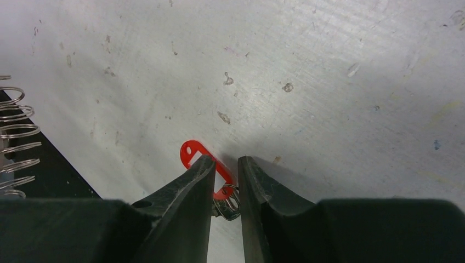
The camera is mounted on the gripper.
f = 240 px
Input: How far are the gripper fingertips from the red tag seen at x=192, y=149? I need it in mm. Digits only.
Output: 32
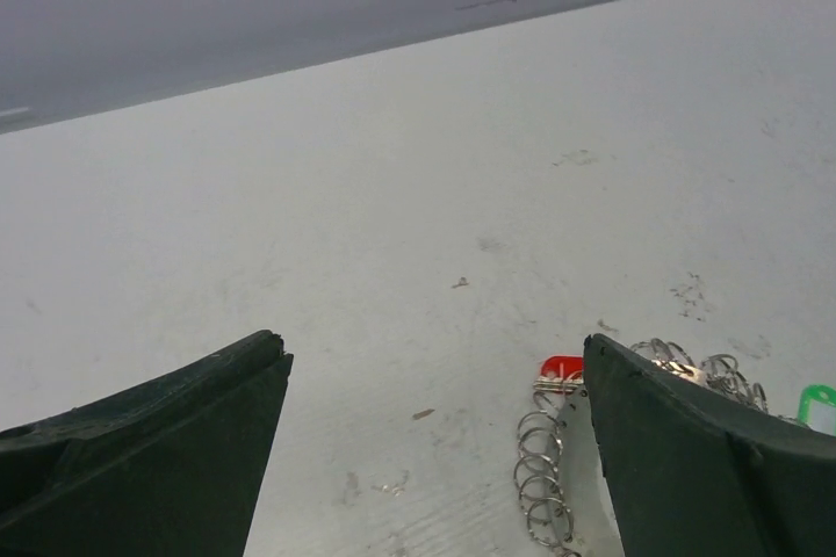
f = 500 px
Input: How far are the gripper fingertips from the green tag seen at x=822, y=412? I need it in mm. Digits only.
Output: 266
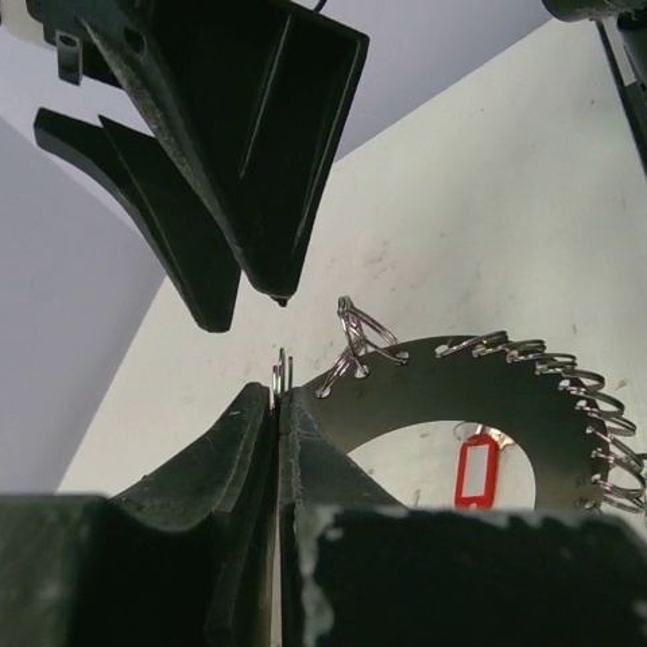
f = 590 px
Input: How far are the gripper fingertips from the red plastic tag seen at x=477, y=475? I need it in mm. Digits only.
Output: 206
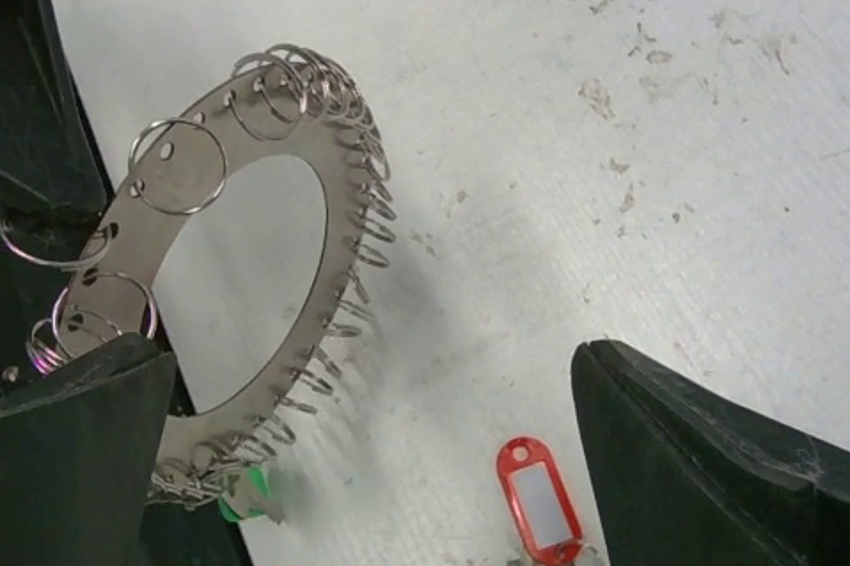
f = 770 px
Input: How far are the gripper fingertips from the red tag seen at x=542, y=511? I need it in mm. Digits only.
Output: 176
